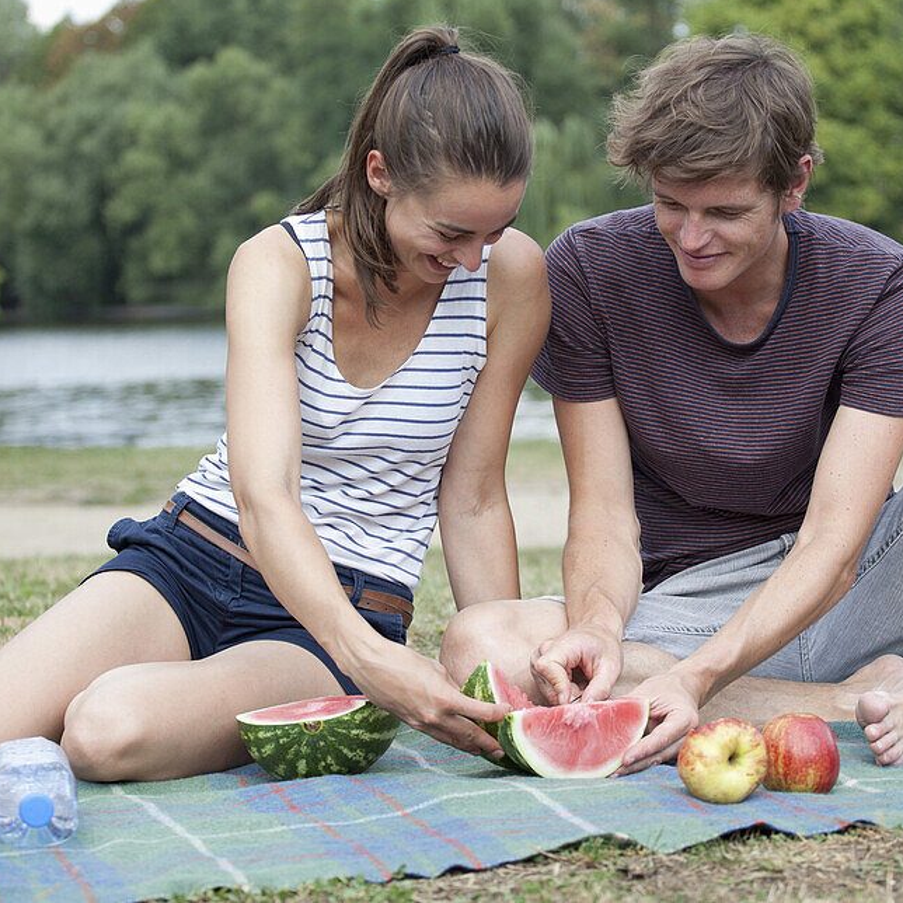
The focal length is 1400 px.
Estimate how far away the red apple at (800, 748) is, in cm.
309.8
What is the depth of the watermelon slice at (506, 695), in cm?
327.5
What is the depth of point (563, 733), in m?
3.180
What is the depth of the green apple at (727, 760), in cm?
297.5
